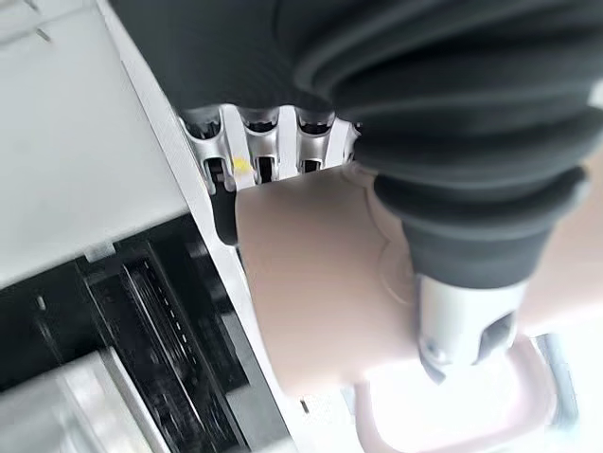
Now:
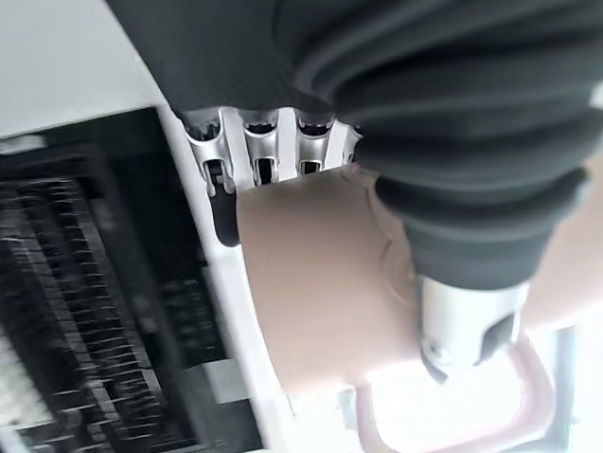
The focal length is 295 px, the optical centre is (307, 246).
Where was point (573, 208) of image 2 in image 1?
on the gripper
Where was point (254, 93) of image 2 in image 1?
on the gripper
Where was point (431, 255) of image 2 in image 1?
on the gripper
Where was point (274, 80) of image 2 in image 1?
on the gripper
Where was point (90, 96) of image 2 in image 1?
[164, 214]
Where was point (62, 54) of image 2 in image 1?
[147, 195]
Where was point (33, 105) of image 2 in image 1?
[132, 226]
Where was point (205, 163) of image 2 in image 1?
on the gripper
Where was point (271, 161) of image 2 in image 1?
on the gripper
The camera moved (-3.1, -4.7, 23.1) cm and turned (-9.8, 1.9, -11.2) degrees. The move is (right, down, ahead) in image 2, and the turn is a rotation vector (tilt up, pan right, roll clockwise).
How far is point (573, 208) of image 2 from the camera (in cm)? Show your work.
Match in image 1: it moves with the camera, so can't triangulate
Depth by eye ≈ 6.3 cm
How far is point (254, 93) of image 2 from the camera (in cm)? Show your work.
Match in image 1: it moves with the camera, so can't triangulate
Depth by eye ≈ 7.4 cm
